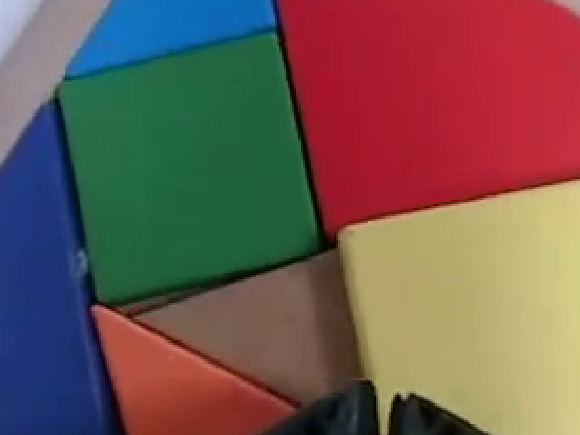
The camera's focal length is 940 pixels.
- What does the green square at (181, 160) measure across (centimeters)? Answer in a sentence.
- For the green square at (181, 160), the width is 3.6 centimeters.
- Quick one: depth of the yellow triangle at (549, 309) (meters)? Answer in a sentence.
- The distance between the lens and the yellow triangle at (549, 309) is 0.144 meters.
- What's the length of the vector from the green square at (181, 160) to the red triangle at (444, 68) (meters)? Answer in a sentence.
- As the crow flies, the green square at (181, 160) to the red triangle at (444, 68) is 0.044 meters.
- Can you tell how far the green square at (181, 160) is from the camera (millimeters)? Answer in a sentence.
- The green square at (181, 160) is at a depth of 151 millimeters.
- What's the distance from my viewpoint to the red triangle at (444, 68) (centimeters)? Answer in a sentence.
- Along the camera's viewing axis, the red triangle at (444, 68) is 15.0 centimeters out.
